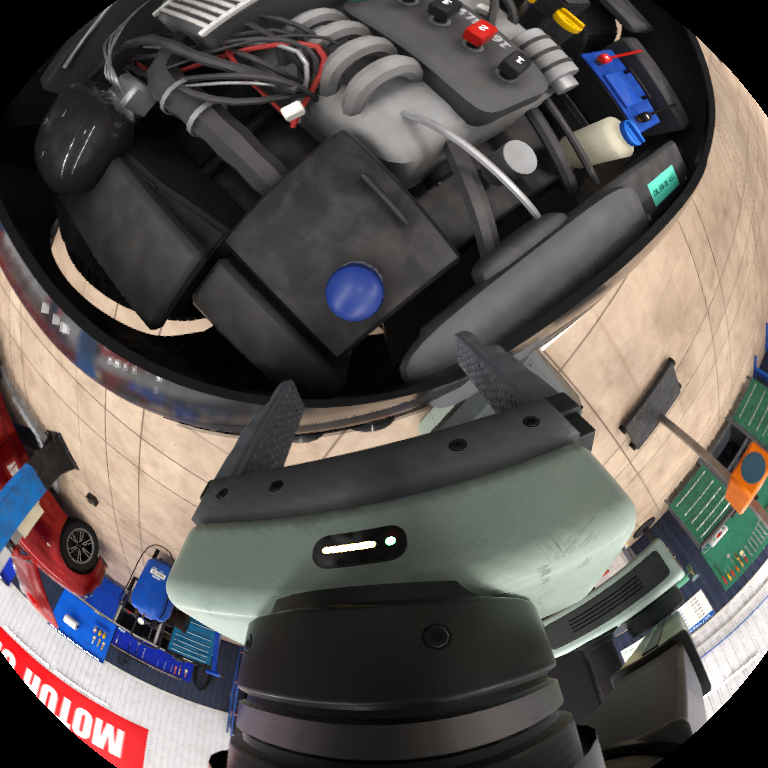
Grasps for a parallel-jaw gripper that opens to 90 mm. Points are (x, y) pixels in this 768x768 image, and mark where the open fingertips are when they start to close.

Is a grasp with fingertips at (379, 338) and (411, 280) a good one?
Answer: No

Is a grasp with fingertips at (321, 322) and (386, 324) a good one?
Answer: No

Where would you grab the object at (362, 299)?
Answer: [[323, 277], [386, 304]]

